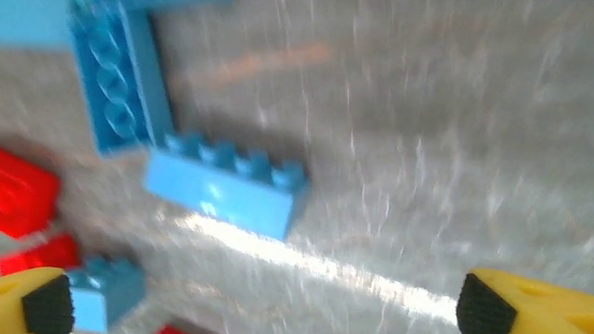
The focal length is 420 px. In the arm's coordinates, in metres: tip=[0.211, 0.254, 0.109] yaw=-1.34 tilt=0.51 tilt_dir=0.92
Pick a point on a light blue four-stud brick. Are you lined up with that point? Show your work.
Light blue four-stud brick: at (227, 187)
Spot straight below the gripper: (338, 196)
Offset right in the image ≈ -0.038 m
Offset up in the image ≈ 0.008 m
Image right, in the arm's axes = (cos(yaw), sin(yaw)) = (cos(-1.34), sin(-1.34)) = (0.229, -0.973)
Image up, in the arm's axes = (-sin(yaw), cos(yaw)) = (0.973, 0.229)
Move = offset right × image right + offset up × image up = -0.038 × (0.229, -0.973) + 0.008 × (0.973, 0.229) = (-0.001, 0.039) m
Goal = tip + move = (0.211, 0.254) + (-0.001, 0.039) = (0.210, 0.293) m
Distance to move = √((-0.001)² + 0.039²) = 0.039 m
Lined up (within 0.02 m)? 0.039 ≥ 0.02, so no
